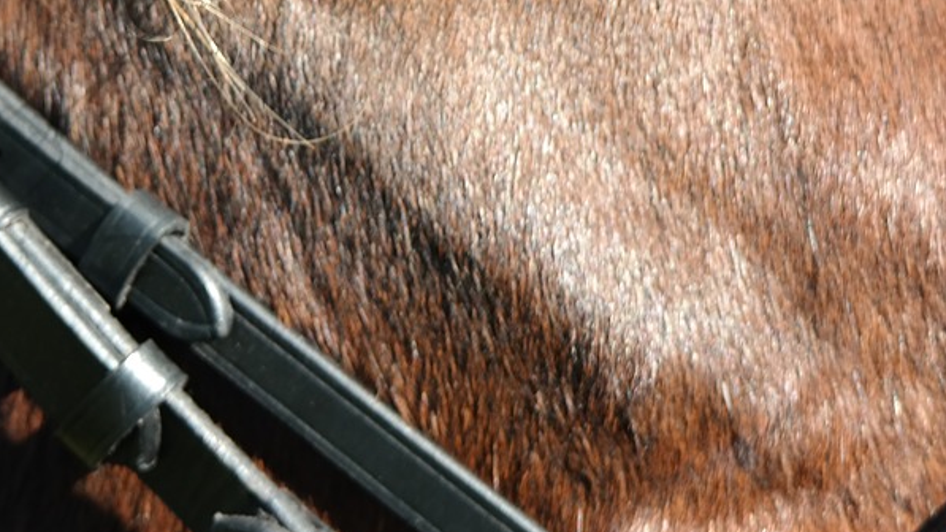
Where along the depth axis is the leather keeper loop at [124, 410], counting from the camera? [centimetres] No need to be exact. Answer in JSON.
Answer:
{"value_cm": 46}
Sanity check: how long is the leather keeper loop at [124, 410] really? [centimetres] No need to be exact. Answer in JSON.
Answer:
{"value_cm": 2}
